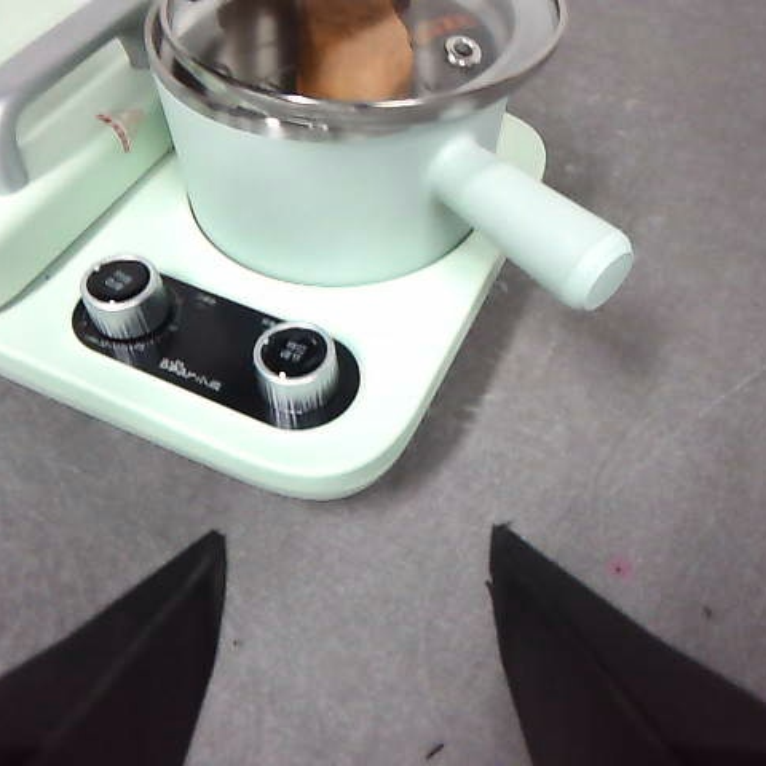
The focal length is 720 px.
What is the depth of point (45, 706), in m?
0.073
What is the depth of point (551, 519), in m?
0.320
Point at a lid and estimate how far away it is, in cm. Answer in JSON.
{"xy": [329, 64], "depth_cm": 30.1}
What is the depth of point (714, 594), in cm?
29.9
